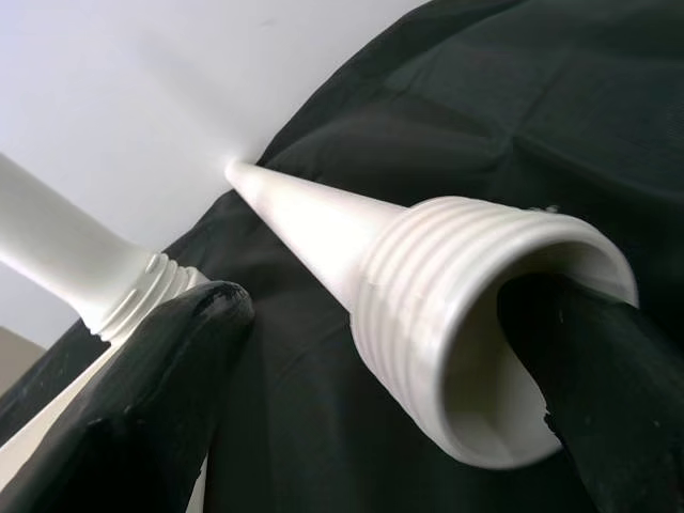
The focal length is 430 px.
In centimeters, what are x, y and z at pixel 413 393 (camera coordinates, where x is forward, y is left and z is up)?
(7.2, -1.2, -2.4)

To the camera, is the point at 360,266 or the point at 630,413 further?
the point at 360,266

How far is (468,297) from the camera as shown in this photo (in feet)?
0.216

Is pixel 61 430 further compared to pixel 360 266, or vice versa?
pixel 360 266

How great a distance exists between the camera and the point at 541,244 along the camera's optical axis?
2.70 inches

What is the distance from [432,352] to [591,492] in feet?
0.119

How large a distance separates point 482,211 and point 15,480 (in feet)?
0.271

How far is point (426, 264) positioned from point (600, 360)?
0.102ft

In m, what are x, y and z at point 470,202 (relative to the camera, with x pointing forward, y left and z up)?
(0.090, -0.027, 0.010)

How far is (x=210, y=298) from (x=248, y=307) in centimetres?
2.0

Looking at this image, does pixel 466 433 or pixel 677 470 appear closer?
pixel 677 470

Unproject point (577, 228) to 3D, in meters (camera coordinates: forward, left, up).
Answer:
(0.069, -0.038, 0.003)

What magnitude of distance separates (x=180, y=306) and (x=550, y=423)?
7.3cm

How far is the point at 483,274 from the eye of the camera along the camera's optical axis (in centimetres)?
6.7

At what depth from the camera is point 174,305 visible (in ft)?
0.258

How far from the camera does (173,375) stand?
0.065 meters

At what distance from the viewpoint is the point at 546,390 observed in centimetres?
8.2

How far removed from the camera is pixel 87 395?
61 mm

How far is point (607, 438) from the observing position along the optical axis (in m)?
0.066

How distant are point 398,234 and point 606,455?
5.2 cm

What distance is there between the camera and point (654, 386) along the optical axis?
0.058m
